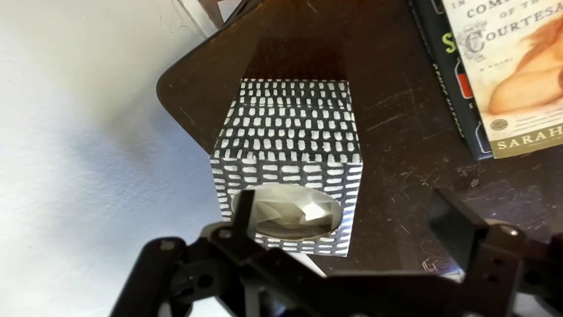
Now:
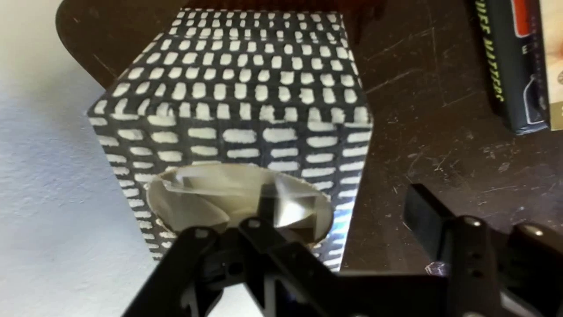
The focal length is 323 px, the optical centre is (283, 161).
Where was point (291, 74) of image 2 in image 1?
[317, 132]
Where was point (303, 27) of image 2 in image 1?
[323, 95]
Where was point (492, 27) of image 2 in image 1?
[448, 91]
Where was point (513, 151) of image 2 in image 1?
[480, 170]
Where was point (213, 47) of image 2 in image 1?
[269, 113]
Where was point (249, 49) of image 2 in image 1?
[291, 114]
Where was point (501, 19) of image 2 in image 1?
[452, 87]
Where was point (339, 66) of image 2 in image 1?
[345, 126]
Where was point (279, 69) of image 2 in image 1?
[310, 129]
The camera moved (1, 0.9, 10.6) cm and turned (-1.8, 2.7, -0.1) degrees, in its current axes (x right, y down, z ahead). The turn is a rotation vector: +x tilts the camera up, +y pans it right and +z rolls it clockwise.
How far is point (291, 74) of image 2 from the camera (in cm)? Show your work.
Match in image 1: (317, 132)
Lens distortion: small
With the camera's turn undone = (317, 132) rotated by (1.8, -2.7, 0.1) degrees = (302, 122)
Disparity in y = 122 - 74 = 48 px
Pixels from centre = 122 - 161 = -39 px
Depth = (focal length * move down - pixels from centre * move ahead) / disparity = (323 * 0.9 - (-39) * 10.6) / 48 = (290.7 - (-413.4)) / 48 = 704.1 / 48 = 14.7 cm
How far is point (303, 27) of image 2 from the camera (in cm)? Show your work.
Match in image 1: (323, 95)
Lens distortion: small
With the camera's turn undone = (323, 95) rotated by (1.8, -2.7, 0.1) degrees = (308, 85)
Disparity in y = 85 - 27 = 58 px
Pixels from centre = 85 - 161 = -76 px
Depth = (focal length * move down - pixels from centre * move ahead) / disparity = (323 * 0.9 - (-76) * 10.6) / 58 = (290.7 - (-805.6)) / 58 = 1096.3 / 58 = 18.9 cm
